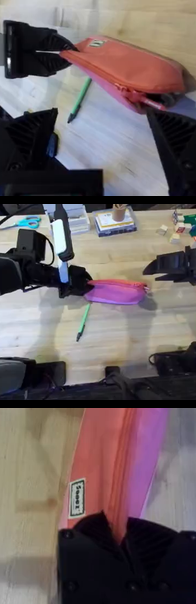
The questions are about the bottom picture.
Give the depth of the fabric at [117, 446] relative to the camera.
1. 7.8 inches
2. 4.4 inches
3. 2.4 inches
1. 7.8 inches
Camera distance of the surface at [193, 478]?
1. 12.2 inches
2. 8.6 inches
1. 12.2 inches
Compute the depth of the surface at [32, 491] in camera coordinates.
1. 11.0 inches
2. 19.9 inches
1. 11.0 inches
Depth of the surface at [192, 482] from the viewer?
1. 19.6 inches
2. 12.1 inches
2. 12.1 inches
From the camera's viewpoint, is the surface at [79, 498] closer in than the surface at [123, 490]?
1. No
2. Yes
1. No
